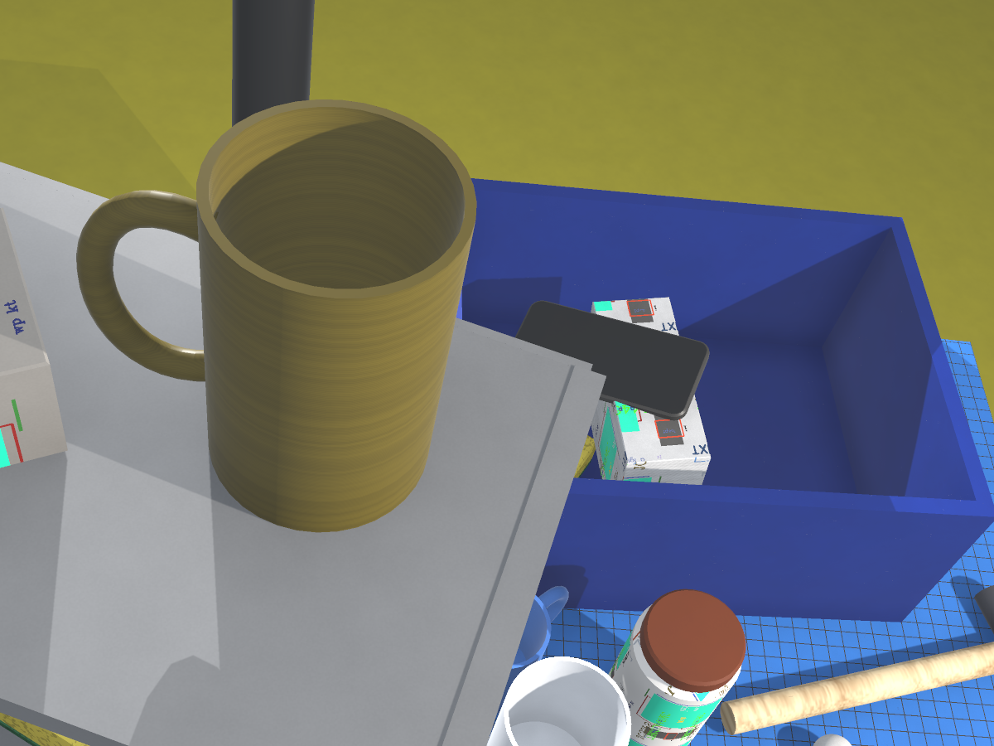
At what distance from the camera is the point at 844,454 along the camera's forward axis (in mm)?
1124

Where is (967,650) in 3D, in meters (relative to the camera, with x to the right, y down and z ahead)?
(0.377, 0.222, 0.997)

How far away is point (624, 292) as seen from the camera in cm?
112.6

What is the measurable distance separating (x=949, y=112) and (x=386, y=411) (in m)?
2.977

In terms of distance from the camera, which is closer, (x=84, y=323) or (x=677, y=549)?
(x=84, y=323)

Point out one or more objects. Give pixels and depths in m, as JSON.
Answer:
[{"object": "jar", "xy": [678, 666], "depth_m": 0.827}]

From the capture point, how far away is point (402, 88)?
9.058 ft

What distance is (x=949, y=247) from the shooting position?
8.935 feet

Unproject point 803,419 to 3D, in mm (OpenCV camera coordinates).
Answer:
(281, 42, 1142)

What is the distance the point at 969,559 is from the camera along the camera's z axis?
1.080 m

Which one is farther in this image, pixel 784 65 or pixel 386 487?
pixel 784 65

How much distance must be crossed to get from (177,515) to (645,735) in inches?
23.31

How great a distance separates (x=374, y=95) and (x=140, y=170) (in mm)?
546

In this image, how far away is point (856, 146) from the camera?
2885 millimetres

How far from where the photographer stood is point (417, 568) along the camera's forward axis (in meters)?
0.381

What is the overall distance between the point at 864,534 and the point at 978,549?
0.236 m

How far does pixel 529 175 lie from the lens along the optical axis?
265.5 centimetres

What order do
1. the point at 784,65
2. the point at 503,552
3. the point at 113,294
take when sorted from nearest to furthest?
the point at 113,294, the point at 503,552, the point at 784,65
